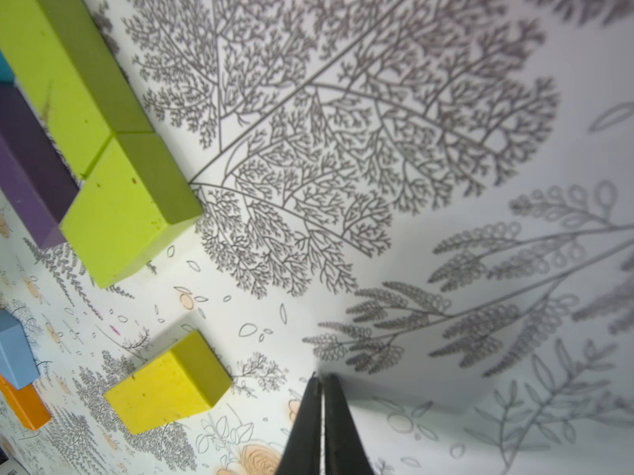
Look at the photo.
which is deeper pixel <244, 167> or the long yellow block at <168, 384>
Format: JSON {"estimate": "long yellow block at <168, 384>"}
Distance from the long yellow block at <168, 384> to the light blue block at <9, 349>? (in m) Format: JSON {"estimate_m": 0.207}
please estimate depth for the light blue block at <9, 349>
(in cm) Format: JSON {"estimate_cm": 21.5}
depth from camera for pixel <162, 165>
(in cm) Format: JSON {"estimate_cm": 8.8}
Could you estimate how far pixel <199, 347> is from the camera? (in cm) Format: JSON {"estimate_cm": 11.6}
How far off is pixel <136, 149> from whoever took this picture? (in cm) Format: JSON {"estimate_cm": 8.4}
